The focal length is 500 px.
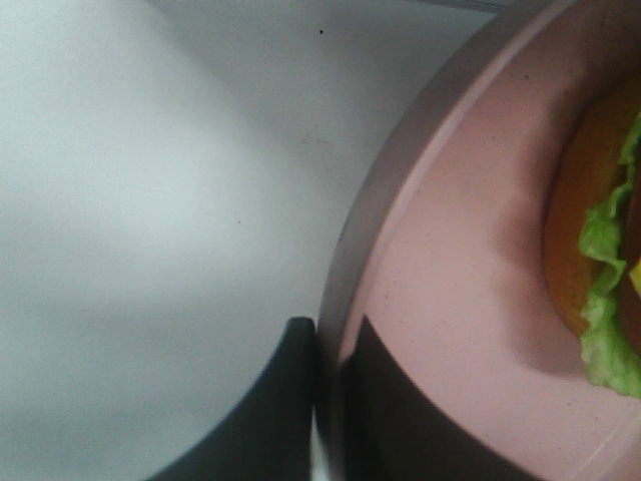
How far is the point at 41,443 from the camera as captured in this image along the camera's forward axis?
18.6 centimetres

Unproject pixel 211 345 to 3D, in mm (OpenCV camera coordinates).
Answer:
(-46, 52, 212)

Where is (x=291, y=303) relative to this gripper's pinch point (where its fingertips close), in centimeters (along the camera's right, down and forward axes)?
(-1.3, 0.5, 10.8)

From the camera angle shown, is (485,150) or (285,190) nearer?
(485,150)

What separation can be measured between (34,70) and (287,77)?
0.294 feet

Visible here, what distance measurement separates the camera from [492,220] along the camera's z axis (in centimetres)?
13.7

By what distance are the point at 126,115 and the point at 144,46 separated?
0.025 meters

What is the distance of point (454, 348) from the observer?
0.142 m

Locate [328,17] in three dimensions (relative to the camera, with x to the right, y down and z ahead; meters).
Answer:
(0.003, -0.084, 0.206)

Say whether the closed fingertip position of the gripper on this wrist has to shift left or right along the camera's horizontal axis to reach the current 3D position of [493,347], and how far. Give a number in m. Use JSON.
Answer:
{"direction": "right", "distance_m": 0.050}

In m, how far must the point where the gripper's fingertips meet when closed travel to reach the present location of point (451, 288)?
0.041

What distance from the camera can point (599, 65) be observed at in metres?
0.127

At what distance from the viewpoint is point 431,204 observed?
0.405 ft

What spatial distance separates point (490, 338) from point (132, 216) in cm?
13.1

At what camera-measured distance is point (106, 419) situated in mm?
195

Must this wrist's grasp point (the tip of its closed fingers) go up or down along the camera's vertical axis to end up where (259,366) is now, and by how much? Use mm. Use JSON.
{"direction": "down", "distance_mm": 33}

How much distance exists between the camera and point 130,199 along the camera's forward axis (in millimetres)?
185

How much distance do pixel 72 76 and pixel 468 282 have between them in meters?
0.143

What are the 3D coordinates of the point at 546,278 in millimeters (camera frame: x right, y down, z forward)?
(66, 16, 147)

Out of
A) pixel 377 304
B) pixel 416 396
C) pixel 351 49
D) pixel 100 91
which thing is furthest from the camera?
pixel 351 49

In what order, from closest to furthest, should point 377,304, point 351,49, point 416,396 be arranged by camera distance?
point 416,396
point 377,304
point 351,49

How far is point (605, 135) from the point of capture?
0.131 meters

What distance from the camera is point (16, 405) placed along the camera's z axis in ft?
0.590

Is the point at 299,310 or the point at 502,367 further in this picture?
the point at 299,310

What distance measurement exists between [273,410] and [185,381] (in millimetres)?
145

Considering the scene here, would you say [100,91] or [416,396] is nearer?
[416,396]

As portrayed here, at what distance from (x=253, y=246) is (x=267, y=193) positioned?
0.076ft
